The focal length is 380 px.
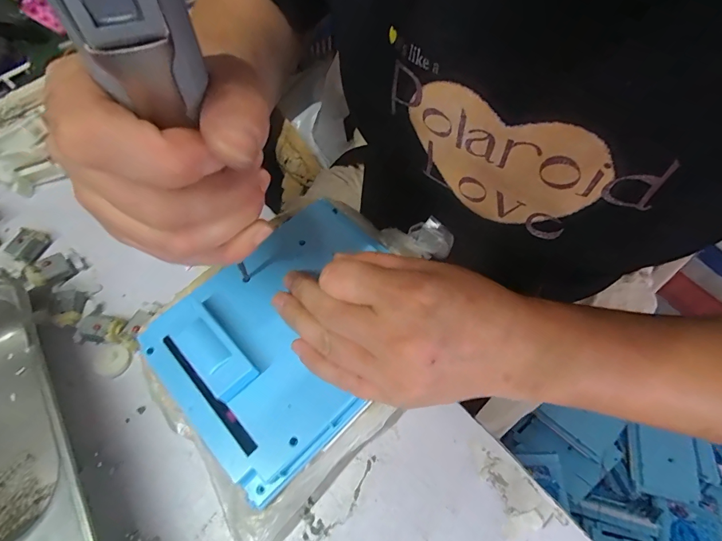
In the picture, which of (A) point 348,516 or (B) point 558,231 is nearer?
(B) point 558,231

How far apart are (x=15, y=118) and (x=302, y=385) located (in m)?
0.402

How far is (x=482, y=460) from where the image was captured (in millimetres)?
252

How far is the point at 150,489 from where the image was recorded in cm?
24.5

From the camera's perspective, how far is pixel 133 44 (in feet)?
0.314

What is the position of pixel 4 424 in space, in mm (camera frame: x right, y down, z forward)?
(-241, 105, 259)

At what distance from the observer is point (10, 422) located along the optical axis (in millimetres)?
260

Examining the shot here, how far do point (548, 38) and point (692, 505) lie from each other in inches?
37.48

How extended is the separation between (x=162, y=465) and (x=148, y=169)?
220mm

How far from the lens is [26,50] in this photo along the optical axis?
1.433ft

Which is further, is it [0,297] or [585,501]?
[585,501]

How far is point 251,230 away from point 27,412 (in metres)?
0.234

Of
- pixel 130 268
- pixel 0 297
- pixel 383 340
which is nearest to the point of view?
pixel 383 340

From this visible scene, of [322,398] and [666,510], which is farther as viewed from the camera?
[666,510]

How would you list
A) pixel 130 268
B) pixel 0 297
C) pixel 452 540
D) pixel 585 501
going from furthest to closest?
pixel 585 501 → pixel 130 268 → pixel 0 297 → pixel 452 540

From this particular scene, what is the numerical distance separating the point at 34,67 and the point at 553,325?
58.0 cm

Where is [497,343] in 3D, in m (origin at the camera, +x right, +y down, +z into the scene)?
(0.070, 0.037, 0.196)

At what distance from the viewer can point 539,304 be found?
0.680ft

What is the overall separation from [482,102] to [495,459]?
0.715 feet

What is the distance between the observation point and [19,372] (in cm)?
27.1

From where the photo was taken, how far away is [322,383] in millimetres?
218

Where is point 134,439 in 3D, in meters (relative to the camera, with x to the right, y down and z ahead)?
(-0.154, 0.115, 0.260)

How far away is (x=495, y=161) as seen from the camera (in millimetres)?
197
